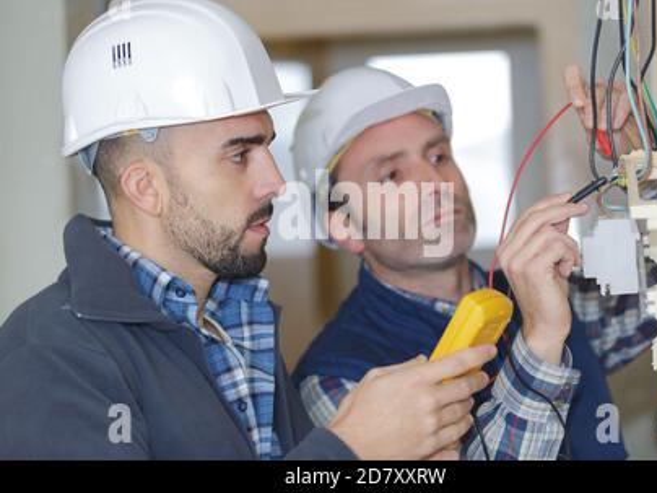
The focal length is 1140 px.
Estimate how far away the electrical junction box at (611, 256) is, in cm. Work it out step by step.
Edges: (612, 217), (612, 295)
Actual size ≈ 9.7 cm
Apparent size = 295 - 217 = 78 px
Depth = focal length × actual size / apparent size = 1140 × 9.7 / 78 = 141.8 cm
